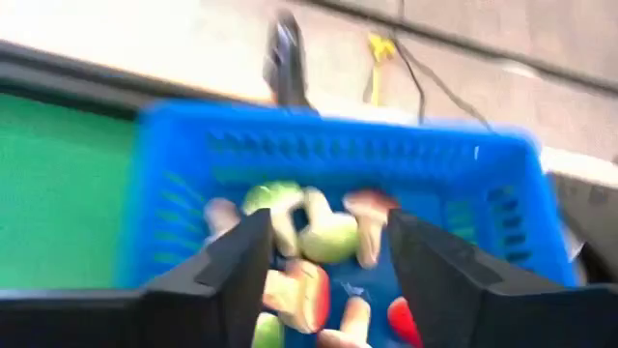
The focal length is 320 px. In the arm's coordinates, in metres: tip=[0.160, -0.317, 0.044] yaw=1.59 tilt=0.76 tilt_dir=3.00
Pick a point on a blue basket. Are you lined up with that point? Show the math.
Blue basket: pixel (338, 156)
Where the gripper would land if lowered straight down: (324, 238)
Offset right in the picture: about 0.005 m
Offset up in the picture: about 0.033 m
Picture right, in the arm's axes = (cos(yaw), sin(yaw)) = (cos(1.59), sin(1.59)) = (-0.019, 1.000)
Picture up, in the arm's axes = (-sin(yaw), cos(yaw)) = (-1.000, -0.019)
Move = offset right * picture right + offset up * picture up = 0.005 * (-0.019, 1.000) + 0.033 * (-1.000, -0.019) = (-0.033, 0.004) m
Goal = tip + move = (0.160, -0.317) + (-0.033, 0.004) = (0.127, -0.313) m
Distance to move = sqrt((-0.033)^2 + 0.004^2) = 0.033 m
Lined up (within 0.02 m)? 0.033 >= 0.02, so no
